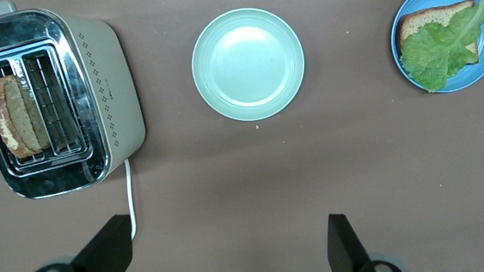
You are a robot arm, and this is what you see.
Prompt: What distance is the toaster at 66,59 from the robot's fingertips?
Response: Looks like 36.5 centimeters.

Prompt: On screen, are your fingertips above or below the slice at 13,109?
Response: In the picture, the fingertips are below the slice at 13,109.

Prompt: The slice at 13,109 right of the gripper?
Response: No

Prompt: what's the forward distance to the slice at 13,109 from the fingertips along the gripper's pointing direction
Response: Approx. 23.8 centimeters.

